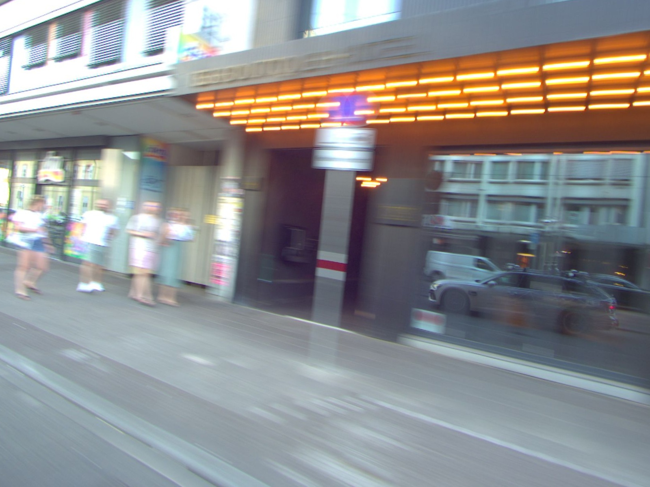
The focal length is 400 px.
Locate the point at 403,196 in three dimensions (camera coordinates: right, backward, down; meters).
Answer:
(1.23, -6.28, -0.70)

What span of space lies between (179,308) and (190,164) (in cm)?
534

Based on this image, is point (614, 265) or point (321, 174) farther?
point (321, 174)

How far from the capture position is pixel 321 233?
1011 cm

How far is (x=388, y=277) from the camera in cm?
637

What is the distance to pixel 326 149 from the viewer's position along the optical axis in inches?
174

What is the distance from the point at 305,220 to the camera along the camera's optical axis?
9.41 m

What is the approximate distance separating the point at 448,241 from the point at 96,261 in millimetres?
6773

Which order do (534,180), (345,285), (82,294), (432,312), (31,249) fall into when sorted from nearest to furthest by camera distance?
(534,180) < (432,312) < (31,249) < (82,294) < (345,285)

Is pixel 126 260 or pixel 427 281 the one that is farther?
pixel 126 260

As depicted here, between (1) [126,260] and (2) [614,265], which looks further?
(1) [126,260]

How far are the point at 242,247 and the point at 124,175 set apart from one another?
173 inches

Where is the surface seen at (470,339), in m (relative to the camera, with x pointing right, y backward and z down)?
(2.23, -6.15, 1.42)

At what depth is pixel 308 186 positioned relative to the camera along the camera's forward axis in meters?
9.44

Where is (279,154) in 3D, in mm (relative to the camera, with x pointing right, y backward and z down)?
(-906, -8095, -1720)

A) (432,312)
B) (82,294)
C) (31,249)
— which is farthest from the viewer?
(82,294)

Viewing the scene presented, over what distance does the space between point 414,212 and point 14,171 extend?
45.5 feet

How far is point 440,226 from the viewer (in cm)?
641

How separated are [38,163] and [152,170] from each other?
5090 millimetres

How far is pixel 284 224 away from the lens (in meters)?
8.76

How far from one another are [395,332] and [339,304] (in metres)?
3.40

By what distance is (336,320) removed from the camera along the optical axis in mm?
7504

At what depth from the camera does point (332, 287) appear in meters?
10.5
